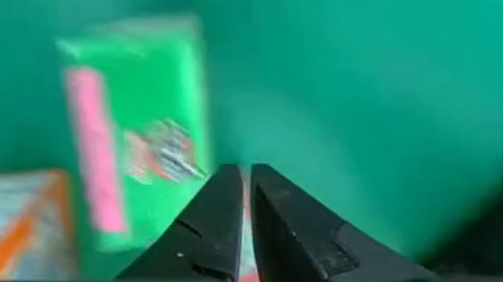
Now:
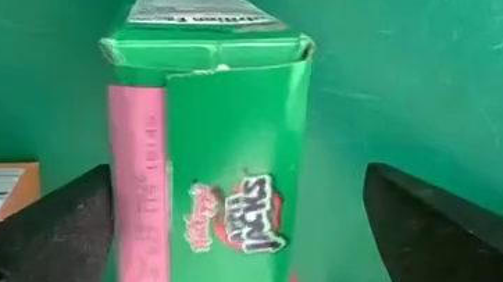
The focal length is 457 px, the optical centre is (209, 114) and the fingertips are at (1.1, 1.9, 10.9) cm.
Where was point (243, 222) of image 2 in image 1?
[167, 159]
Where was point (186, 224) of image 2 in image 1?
[130, 163]
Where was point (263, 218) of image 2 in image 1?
[178, 154]
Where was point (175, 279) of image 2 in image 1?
[126, 204]
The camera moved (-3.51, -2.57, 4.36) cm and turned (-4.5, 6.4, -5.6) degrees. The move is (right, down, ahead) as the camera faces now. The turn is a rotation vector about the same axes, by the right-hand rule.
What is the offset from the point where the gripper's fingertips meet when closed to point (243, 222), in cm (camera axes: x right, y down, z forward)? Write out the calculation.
In image 1: (167, 159)
Lens distortion: small
Corrected for the turn = (167, 159) rotated by (4.5, -6.4, 5.6) degrees = (113, 117)
Parallax in x = 113 - 243 = -130 px
Pixels from centre = 113 - 209 = -96 px
Depth = (focal length × move right - pixels from centre × move ahead) / parallax = (457 × (-3.51) - (-96) × 4.36) / (-130) = (-1604.07 - (-418.56)) / (-130) = -1185.51 / (-130) = 9.1 cm
Right of the camera = (x - centre x) × depth / focal length = (243 - 209) × 9.1 / 457 = 0.7 cm
Down from the camera = (y - centre y) × depth / focal length = (222 - 114) × 9.1 / 457 = 2.2 cm
Offset = (right, down, depth) - fingertips = (0.7, 2.2, 9.1) - (1.1, 1.9, 10.9) = (-0.4, 0.3, -1.8) cm
Would the fingertips close on that exact spot? yes
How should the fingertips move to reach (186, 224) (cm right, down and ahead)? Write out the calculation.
In image 1: (130, 163)
Lens distortion: small
Corrected for the turn = (130, 163) rotated by (4.5, -6.4, 5.6) degrees = (74, 117)
Parallax in x = 74 - 186 = -112 px
Pixels from centre = 74 - 209 = -135 px
Depth = (focal length × move right - pixels from centre × move ahead) / parallax = (457 × (-3.51) - (-135) × 4.36) / (-112) = (-1604.07 - (-588.6)) / (-112) = -1015.47 / (-112) = 9.1 cm
Right of the camera = (x - centre x) × depth / focal length = (186 - 209) × 9.1 / 457 = -0.5 cm
Down from the camera = (y - centre y) × depth / focal length = (224 - 114) × 9.1 / 457 = 2.2 cm
Offset = (right, down, depth) - fingertips = (-0.5, 2.2, 9.1) - (1.1, 1.9, 10.9) = (-1.6, 0.3, -1.8) cm
Would the fingertips close on that exact spot? yes
